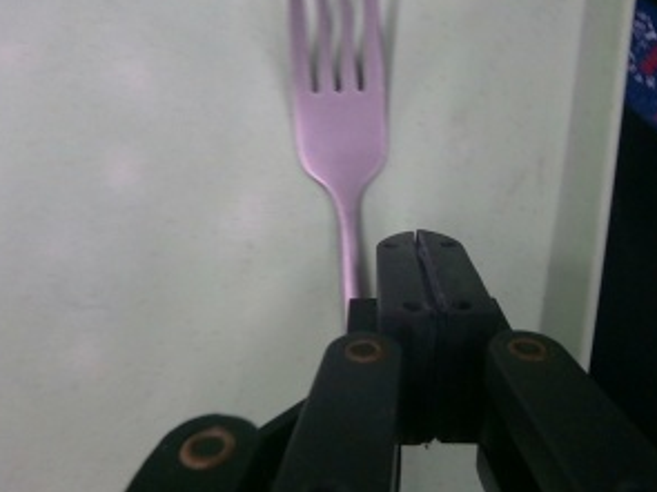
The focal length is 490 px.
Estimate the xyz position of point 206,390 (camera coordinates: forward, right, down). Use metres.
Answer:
(0.125, -0.030, 0.036)

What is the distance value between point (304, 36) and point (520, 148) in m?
0.07

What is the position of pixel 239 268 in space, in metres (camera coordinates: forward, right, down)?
(0.127, -0.022, 0.006)

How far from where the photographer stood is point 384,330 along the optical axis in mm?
76

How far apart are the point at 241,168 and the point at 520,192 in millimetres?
74

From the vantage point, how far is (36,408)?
126mm

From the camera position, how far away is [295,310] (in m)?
0.13

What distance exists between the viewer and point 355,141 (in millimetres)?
128

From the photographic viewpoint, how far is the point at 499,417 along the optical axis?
0.07 m

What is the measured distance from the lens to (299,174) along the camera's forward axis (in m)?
0.13

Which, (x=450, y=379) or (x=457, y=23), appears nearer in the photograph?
(x=450, y=379)

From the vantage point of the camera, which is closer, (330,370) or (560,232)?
(330,370)

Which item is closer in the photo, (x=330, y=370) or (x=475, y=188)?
(x=330, y=370)

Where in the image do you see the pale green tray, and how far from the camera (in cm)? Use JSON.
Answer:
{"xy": [105, 194], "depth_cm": 13.0}

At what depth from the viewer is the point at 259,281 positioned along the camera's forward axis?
12.7 centimetres

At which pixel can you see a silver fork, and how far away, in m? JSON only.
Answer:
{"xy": [341, 128], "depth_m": 0.129}

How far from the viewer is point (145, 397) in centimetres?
12.6

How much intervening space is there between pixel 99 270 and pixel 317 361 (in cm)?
6.0

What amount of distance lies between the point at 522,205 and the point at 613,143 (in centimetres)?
2.7
